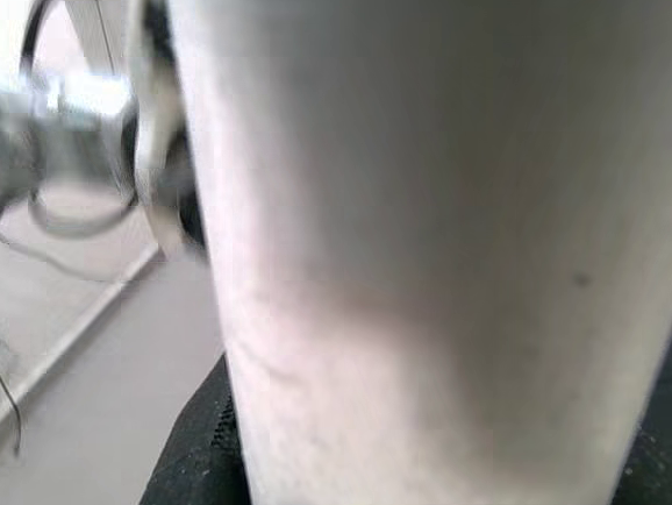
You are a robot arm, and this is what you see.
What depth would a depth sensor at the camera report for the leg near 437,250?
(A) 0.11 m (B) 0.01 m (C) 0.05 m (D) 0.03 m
(C) 0.05 m
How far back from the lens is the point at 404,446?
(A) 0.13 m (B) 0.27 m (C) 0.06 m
(C) 0.06 m
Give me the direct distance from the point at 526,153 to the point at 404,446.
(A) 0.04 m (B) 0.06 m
(A) 0.04 m
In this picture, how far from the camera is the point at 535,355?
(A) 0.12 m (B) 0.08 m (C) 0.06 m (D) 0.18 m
(C) 0.06 m
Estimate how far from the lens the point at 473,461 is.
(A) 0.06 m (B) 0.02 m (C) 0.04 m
(A) 0.06 m
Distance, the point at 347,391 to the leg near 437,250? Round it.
0.02 m
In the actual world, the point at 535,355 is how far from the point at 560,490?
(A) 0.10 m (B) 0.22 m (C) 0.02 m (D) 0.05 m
(C) 0.02 m
